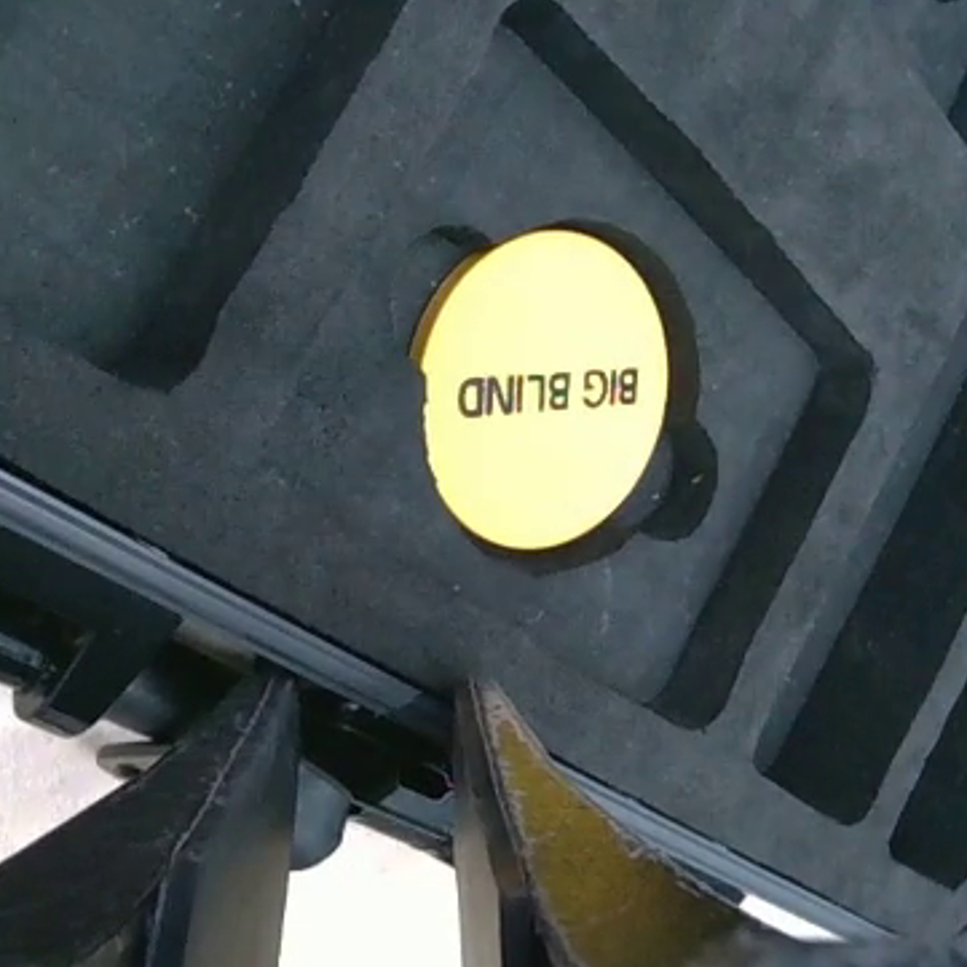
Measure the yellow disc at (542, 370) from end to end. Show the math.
Actual size ≈ 4.7 cm
Edges: (523, 236), (568, 541)
Apparent size = sqrt((568 - 523)^2 + (541 - 236)^2) = 308 px
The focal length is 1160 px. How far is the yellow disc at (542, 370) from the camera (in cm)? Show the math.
Distance = focal length * actual size / apparent size = 1160 * 4.7 / 308 = 17.7 cm
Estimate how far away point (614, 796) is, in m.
0.176
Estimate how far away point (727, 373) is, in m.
0.190
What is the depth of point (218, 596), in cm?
13.3
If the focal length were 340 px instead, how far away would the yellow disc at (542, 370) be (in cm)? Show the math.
Distance = focal length * actual size / apparent size = 340 * 4.7 / 308 = 5.2 cm
